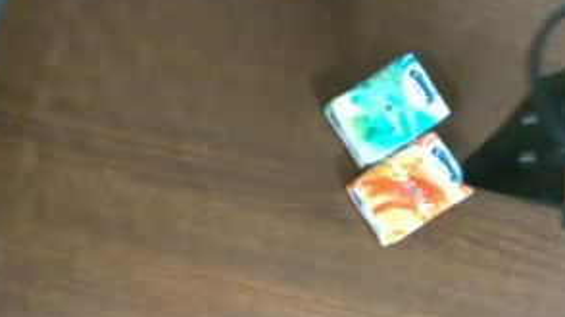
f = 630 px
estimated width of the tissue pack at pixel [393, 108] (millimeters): 53
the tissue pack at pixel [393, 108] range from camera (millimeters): 452
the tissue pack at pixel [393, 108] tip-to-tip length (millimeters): 76
